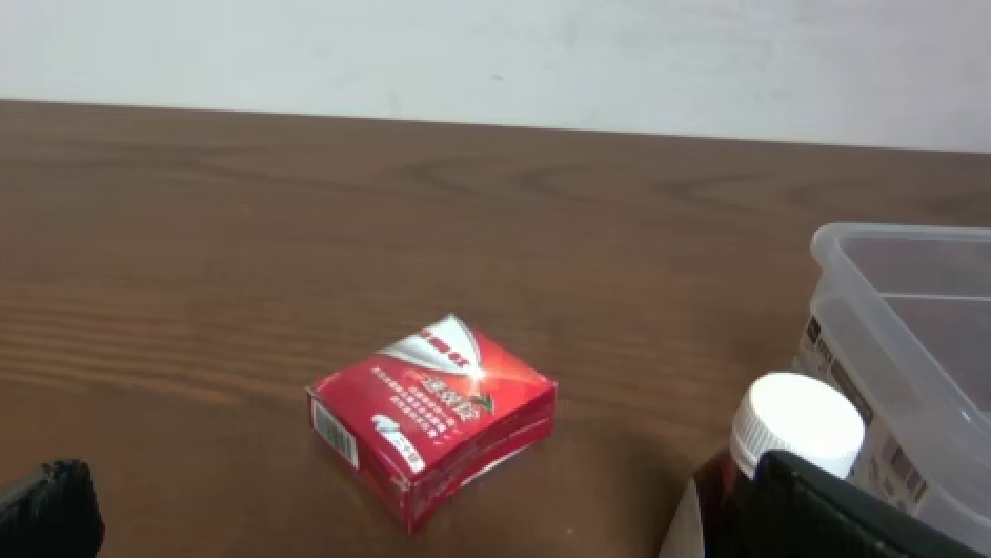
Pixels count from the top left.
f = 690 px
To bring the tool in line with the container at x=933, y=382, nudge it right.
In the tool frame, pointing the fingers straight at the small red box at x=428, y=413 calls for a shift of 9 millimeters to the right and 111 millimeters down.
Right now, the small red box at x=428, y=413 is 187 millimeters from the gripper tips.
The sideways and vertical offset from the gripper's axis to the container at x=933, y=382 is 175 millimeters to the right and 66 millimeters down.
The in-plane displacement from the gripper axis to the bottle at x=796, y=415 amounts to 106 millimeters to the right and 49 millimeters down.
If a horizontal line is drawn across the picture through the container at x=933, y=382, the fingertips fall below it.
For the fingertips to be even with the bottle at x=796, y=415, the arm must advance 74 millimeters.
